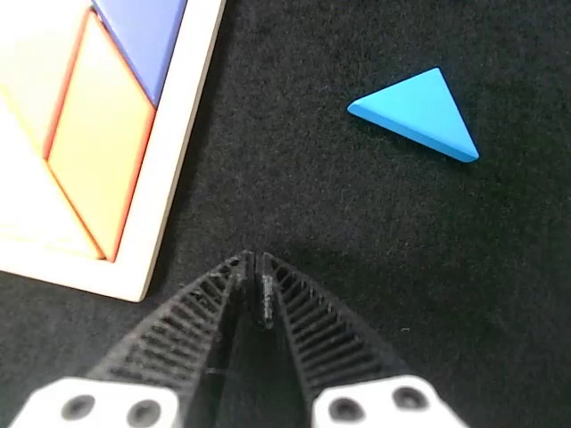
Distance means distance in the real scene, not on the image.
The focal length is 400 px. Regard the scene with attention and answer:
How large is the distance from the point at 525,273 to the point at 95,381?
0.14 metres

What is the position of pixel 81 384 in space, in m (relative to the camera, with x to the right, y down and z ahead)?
(-0.038, 0.034, 0.077)

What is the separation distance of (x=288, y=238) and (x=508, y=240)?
7.8 centimetres

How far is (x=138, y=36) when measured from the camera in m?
0.13

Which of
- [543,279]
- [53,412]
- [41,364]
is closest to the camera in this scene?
[53,412]

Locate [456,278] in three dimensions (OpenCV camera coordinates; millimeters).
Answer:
(61, 25, 141)

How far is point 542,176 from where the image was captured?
0.480 ft

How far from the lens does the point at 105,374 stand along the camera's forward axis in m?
0.08

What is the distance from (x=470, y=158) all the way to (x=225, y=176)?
0.276 feet

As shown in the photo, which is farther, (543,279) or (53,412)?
(543,279)

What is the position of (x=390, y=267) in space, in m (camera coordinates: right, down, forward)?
(0.038, 0.020, 0.138)

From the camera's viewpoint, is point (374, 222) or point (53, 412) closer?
point (53, 412)

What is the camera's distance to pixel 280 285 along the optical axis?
0.11 meters

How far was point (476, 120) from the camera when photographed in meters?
0.14

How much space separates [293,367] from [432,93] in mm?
100

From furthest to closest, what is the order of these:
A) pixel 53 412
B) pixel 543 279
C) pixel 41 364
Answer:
pixel 543 279
pixel 41 364
pixel 53 412

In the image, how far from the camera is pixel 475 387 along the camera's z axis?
0.14 m

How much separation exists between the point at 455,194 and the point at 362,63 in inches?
2.21

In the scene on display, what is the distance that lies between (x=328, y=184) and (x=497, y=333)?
3.09 inches

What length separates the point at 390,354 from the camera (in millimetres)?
88

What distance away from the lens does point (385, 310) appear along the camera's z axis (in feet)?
0.45

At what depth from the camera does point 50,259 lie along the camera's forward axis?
123 millimetres
